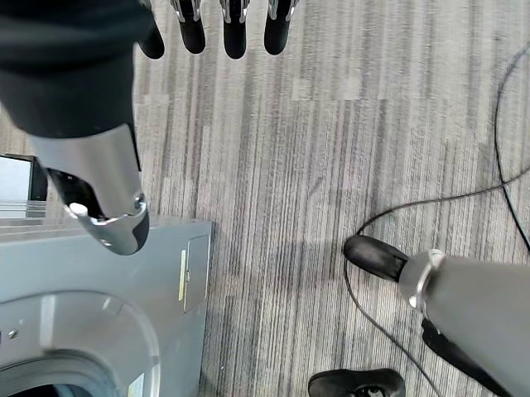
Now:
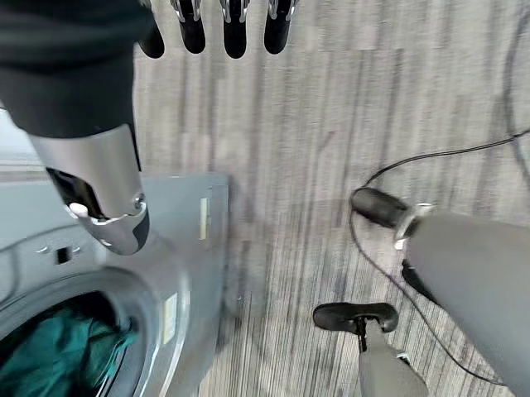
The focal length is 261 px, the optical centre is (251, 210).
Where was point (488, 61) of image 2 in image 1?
[470, 111]
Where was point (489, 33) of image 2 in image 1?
[468, 85]
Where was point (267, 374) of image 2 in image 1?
out of view
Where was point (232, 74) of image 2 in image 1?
[218, 120]
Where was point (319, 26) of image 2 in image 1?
[305, 78]
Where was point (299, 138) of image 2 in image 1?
[286, 183]
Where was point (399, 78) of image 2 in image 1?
[384, 127]
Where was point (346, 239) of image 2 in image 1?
[341, 293]
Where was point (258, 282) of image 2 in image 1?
[244, 346]
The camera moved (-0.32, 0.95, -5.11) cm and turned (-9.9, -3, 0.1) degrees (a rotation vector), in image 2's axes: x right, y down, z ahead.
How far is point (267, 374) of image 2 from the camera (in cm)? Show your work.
Match in image 1: out of view, so can't triangulate
Estimated depth ~ 71.6 cm
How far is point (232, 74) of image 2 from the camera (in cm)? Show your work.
Match in image 1: (218, 120)
Lens distortion: small
Corrected for the turn = (218, 120) rotated by (9.9, 3, -0.1) degrees = (230, 66)
Disparity in y = 66 - 74 = -8 px, too small to triangulate
Estimated depth ~ 65.5 cm
